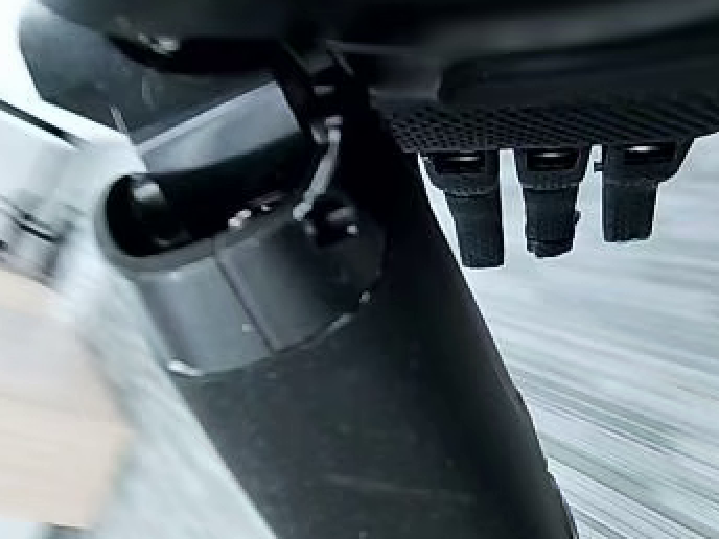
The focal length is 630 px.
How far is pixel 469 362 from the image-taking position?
74 millimetres

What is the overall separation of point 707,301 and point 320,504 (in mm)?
742

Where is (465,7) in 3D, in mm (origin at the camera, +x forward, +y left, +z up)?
(46, -8, 19)

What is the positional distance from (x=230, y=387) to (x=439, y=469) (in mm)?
26

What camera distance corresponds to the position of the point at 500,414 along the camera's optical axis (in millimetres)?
79

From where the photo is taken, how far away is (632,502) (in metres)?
0.675

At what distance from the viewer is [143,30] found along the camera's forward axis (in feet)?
0.180

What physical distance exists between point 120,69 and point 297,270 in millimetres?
21

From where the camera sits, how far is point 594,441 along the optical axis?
29.44 inches

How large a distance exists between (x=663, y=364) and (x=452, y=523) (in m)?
0.726

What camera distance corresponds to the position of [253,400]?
67mm

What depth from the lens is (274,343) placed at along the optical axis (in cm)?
6.3

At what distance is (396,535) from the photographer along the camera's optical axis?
76 mm

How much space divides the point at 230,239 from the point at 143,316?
0.043 ft

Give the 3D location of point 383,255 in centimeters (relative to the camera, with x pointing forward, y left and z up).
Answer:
(6.4, -0.3, 0.1)

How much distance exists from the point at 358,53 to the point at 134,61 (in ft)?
0.060

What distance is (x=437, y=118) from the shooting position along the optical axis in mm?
63

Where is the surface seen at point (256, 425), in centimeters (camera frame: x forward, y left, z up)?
(6.9, 1.1, -1.6)
